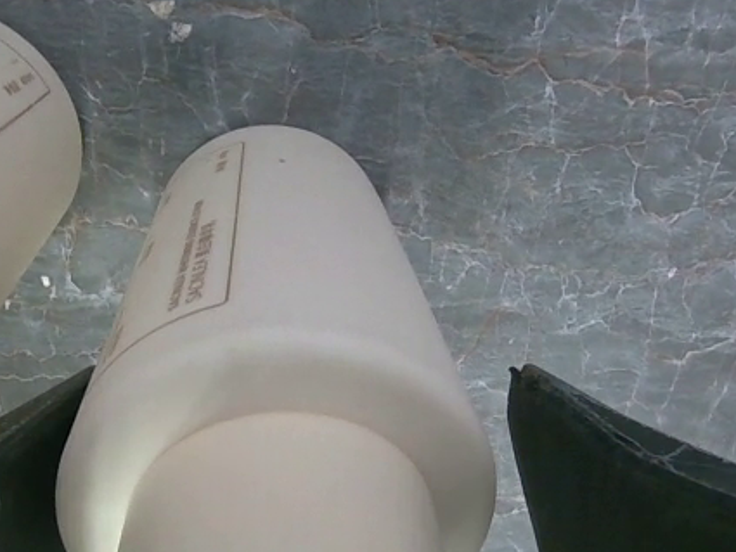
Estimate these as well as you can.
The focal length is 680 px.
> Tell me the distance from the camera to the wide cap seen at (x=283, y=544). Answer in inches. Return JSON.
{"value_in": 2.9}
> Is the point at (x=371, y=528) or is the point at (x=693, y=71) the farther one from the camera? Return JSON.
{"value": "point at (x=693, y=71)"}
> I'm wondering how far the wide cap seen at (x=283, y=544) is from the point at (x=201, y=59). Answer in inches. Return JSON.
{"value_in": 5.8}
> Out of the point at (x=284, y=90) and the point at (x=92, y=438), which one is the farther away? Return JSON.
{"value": "point at (x=284, y=90)"}
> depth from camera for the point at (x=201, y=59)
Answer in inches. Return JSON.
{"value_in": 7.3}
